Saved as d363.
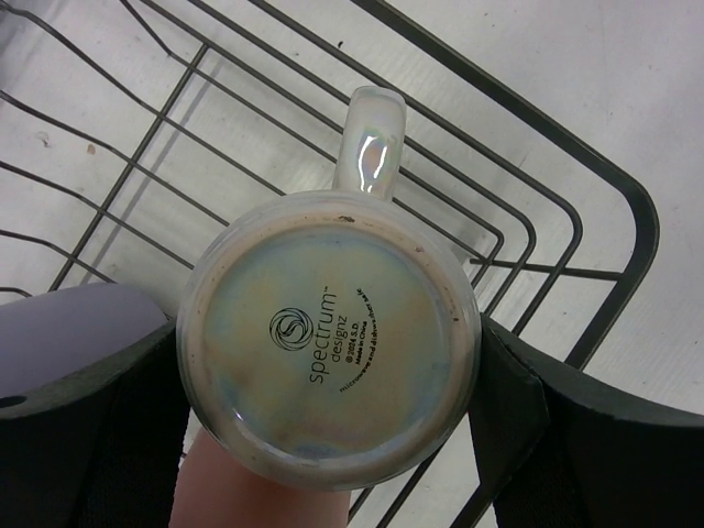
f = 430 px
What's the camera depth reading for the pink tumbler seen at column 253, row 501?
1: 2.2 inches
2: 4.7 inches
2

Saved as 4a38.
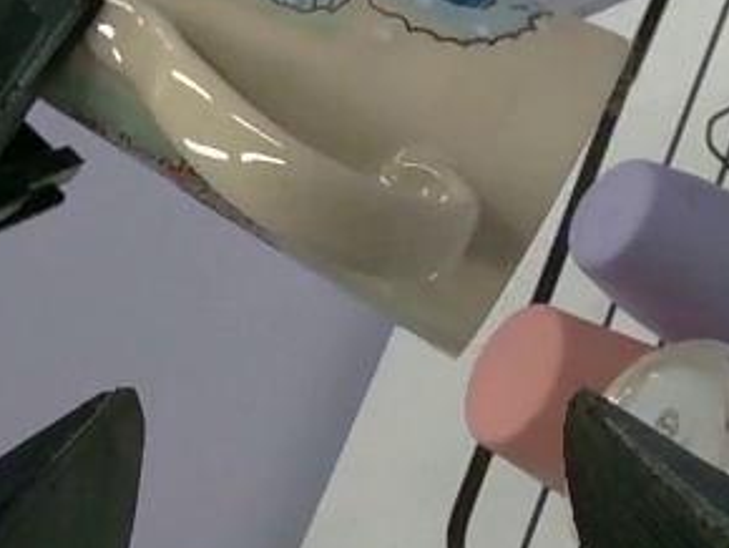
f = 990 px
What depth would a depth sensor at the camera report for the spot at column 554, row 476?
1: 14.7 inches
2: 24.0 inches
1

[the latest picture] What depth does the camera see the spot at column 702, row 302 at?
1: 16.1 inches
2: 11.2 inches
1

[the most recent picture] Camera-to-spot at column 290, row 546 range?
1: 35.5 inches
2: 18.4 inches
1

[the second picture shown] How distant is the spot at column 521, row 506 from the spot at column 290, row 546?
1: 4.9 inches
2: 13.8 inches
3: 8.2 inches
2

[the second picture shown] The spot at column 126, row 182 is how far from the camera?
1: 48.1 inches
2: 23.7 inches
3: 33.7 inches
3

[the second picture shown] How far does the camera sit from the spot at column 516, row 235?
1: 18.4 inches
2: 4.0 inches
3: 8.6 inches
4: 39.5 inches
3

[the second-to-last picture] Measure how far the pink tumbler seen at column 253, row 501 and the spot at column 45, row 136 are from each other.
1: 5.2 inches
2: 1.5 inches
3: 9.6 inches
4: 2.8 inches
3

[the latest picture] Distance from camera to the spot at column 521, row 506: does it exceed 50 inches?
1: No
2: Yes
1

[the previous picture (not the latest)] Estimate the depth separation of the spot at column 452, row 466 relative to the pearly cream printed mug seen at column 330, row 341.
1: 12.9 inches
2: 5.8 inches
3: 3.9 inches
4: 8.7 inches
2

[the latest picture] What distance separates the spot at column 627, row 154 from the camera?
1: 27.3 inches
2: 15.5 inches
1

